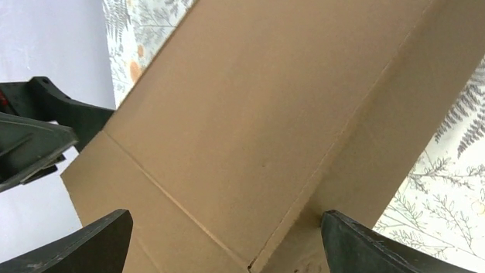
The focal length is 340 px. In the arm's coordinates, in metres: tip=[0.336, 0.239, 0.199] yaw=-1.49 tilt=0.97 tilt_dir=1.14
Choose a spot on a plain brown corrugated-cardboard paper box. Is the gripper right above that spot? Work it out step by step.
Plain brown corrugated-cardboard paper box: pixel (271, 127)
Going straight down, the gripper lands at: (248, 202)
Offset right in the picture ~ -0.016 m, after correcting for the viewing angle (in raw pixels, the point is right of the landing spot)
Offset up in the picture ~ 0.025 m
Picture right, in the arm's axes = (cos(yaw), sin(yaw)) = (cos(-1.49), sin(-1.49)) = (0.081, -0.997)
Picture up, in the arm's axes = (-sin(yaw), cos(yaw)) = (0.997, 0.081)
Move = offset right * picture right + offset up * picture up = -0.016 * (0.081, -0.997) + 0.025 * (0.997, 0.081) = (0.024, 0.018) m
Goal = tip + move = (0.336, 0.239) + (0.024, 0.018) = (0.360, 0.257) m
Length of the move = sqrt(0.024**2 + 0.018**2) = 0.030 m
Lined up (within 0.02 m)? 0.030 >= 0.02, so no
